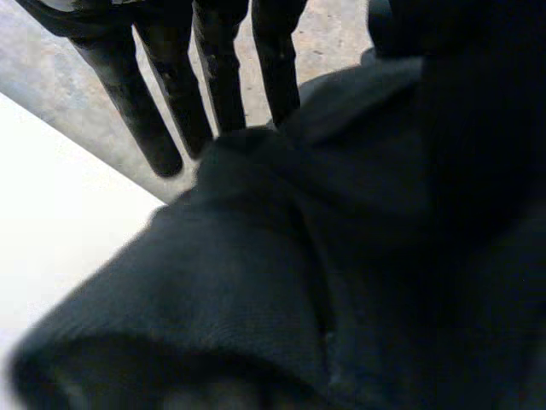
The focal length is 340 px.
Along the viewing direction, how far away is the spot at pixel (316, 26)? Tell me briefly.
0.448 meters, roughly.
How far apart are the spot at pixel (258, 100) and the spot at pixel (313, 26) in real space, point to point? Tell me briefly.
Just about 0.123 meters.
Measure how far the spot at pixel (43, 166) and the spot at pixel (316, 26) are from each other. Tell me briefly.
0.415 meters or so.
Next, the distance between the spot at pixel (128, 181) and the spot at pixel (5, 133). Tell me briefly.
Looks like 0.176 meters.
Distance of the spot at pixel (5, 133) from the lens? Tell me briefly.
0.449 meters, roughly.
How much distance separates the camera from the spot at pixel (258, 100)? Tell me briefly.
Approximately 0.460 meters.
